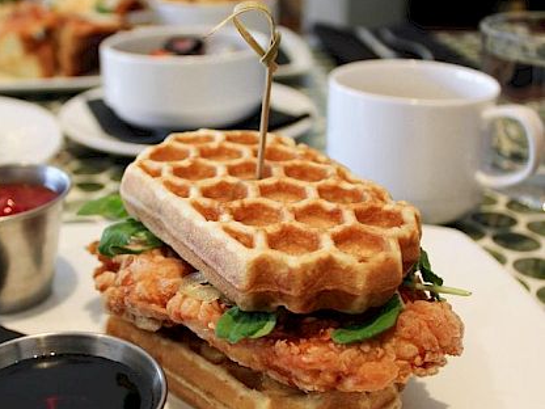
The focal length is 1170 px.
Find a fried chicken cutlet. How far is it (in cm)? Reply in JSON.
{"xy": [291, 333], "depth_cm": 36.5}
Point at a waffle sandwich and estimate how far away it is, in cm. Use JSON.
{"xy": [273, 287], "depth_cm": 35.9}
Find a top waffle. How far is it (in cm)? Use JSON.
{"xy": [273, 222], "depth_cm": 39.0}
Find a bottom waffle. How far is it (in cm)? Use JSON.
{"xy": [258, 395], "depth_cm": 37.2}
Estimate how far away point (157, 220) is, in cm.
40.6
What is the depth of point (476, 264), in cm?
45.8
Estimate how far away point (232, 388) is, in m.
0.38
